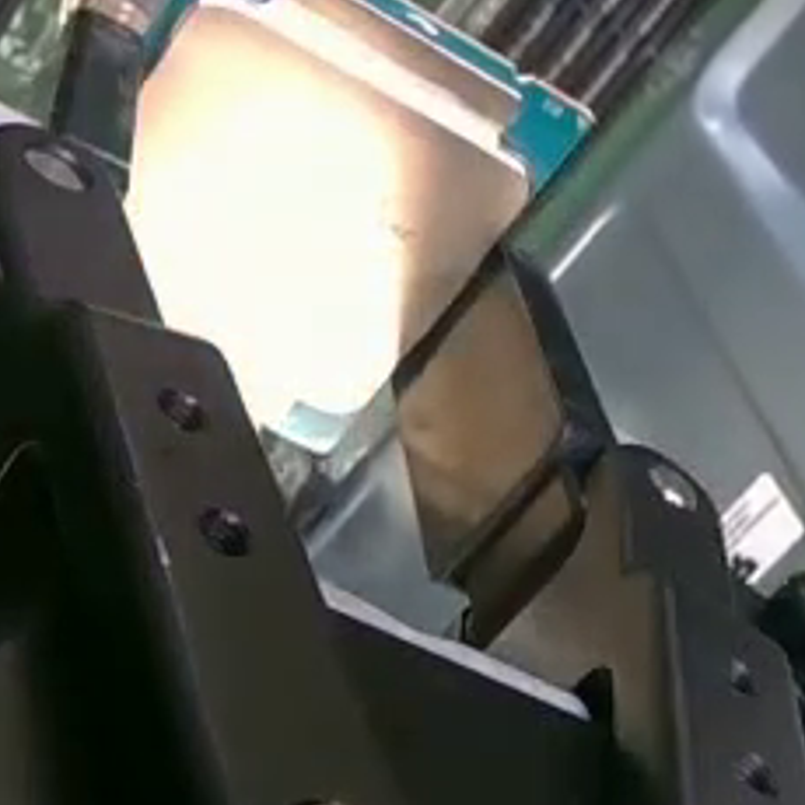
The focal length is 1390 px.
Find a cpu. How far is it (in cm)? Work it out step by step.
Position in the image: (306, 197)
Edges: (141, 93), (460, 290)
Size in the image = sqrt((460 - 141)**2 + (290 - 93)**2) = 375 px
True size ~ 4.1 cm
Depth = focal length * true size / size in the image = 1390 * 4.1 / 375 = 15.2 cm
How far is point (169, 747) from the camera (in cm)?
6.6
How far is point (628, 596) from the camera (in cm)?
10.3
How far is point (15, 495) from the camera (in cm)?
9.4
